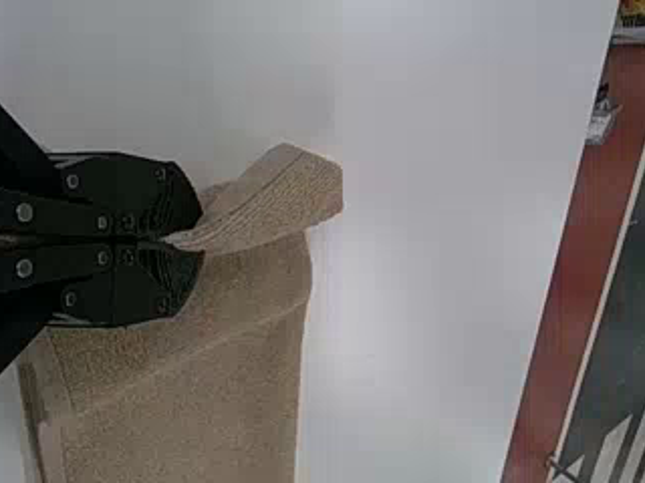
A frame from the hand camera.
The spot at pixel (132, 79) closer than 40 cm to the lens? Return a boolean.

true

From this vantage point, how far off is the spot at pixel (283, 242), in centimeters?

29.2 cm or so.

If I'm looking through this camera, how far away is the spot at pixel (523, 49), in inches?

Looks like 14.3 in.

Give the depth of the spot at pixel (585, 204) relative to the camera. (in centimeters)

The spot at pixel (585, 204) sits about 228.2 cm away.

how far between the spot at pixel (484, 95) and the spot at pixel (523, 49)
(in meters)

My estimate is 0.059 m.

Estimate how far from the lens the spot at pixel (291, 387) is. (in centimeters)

The camera is 32.1 cm from the spot at pixel (291, 387).

